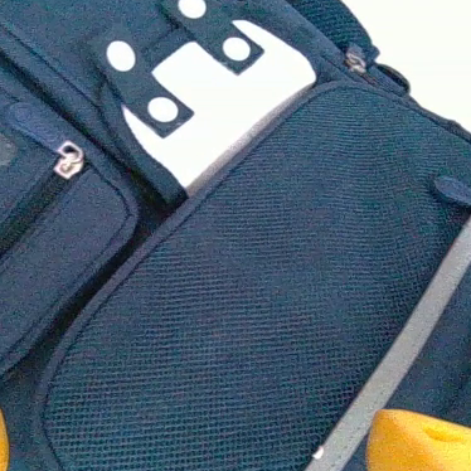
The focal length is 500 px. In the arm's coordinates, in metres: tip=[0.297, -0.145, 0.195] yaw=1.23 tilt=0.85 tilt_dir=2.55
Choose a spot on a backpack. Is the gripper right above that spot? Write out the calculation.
Backpack: pixel (120, 194)
Going straight down, the gripper lands at: (117, 434)
Error right in the picture ≈ -0.002 m
Error up in the picture ≈ 0.103 m
Picture right, in the arm's axes = (cos(yaw), sin(yaw)) = (cos(1.23), sin(1.23)) = (0.334, 0.942)
Picture up, in the arm's axes = (-sin(yaw), cos(yaw)) = (-0.942, 0.334)
Move = error right * picture right + error up * picture up = -0.002 * (0.334, 0.942) + 0.103 * (-0.942, 0.334) = (-0.098, 0.033) m
Goal = tip + move = (0.297, -0.145) + (-0.098, 0.033) = (0.199, -0.112) m
Distance to move = sqrt((-0.098)^2 + 0.033^2) = 0.103 m
Lined up (within 0.02 m)? 0.103 >= 0.02, so no
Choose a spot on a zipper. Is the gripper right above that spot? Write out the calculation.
Zipper: pixel (24, 119)
Going straight down, the gripper lands at: (117, 434)
Error right in the picture ≈ -0.048 m
Error up in the picture ≈ 0.137 m
Picture right, in the arm's axes = (cos(yaw), sin(yaw)) = (cos(1.23), sin(1.23)) = (0.334, 0.942)
Picture up, in the arm's axes = (-sin(yaw), cos(yaw)) = (-0.942, 0.334)
Move = error right * picture right + error up * picture up = -0.048 * (0.334, 0.942) + 0.137 * (-0.942, 0.334) = (-0.145, 0.001) m
Goal = tip + move = (0.297, -0.145) + (-0.145, 0.001) = (0.152, -0.144) m
Distance to move = sqrt((-0.145)^2 + 0.001^2) = 0.145 m
Lined up (within 0.02 m)? 0.145 >= 0.02, so no
